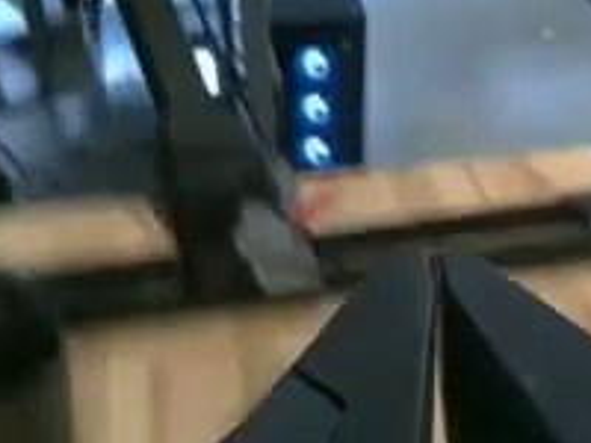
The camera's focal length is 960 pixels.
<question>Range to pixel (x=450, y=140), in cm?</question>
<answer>About 272.5 cm from the camera.</answer>
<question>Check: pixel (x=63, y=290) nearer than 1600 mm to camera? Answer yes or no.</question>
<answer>yes</answer>
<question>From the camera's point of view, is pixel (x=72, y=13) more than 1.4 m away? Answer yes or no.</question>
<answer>yes</answer>
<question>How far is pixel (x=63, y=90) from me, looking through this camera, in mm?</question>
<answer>Roughly 2908 mm.</answer>
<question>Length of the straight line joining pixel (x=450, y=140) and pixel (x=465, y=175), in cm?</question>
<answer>Approximately 180.0 cm.</answer>
